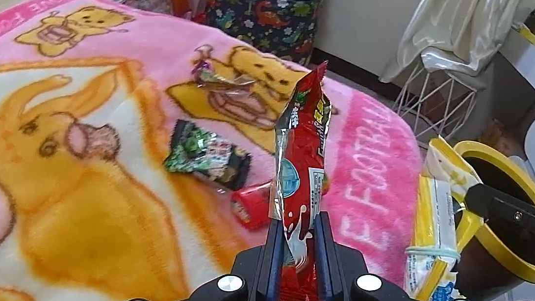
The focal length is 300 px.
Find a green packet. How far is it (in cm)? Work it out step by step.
Location: (208, 159)
Endpoints: (170, 143), (250, 168)
Size in the image = sqrt((250 - 170)**2 + (168 - 143)**2) = 84 px
Actual size ~ 7.5 cm
Depth = focal length * actual size / size in the image = 300 * 7.5 / 84 = 26.8 cm
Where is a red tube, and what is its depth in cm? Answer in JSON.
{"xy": [249, 205], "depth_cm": 23.0}
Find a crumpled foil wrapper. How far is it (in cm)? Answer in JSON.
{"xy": [222, 80], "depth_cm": 34.1}
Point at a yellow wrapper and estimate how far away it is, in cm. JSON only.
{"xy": [436, 230], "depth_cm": 16.0}
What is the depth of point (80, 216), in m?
0.18
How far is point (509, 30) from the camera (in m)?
1.10
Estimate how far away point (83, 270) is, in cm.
16.0
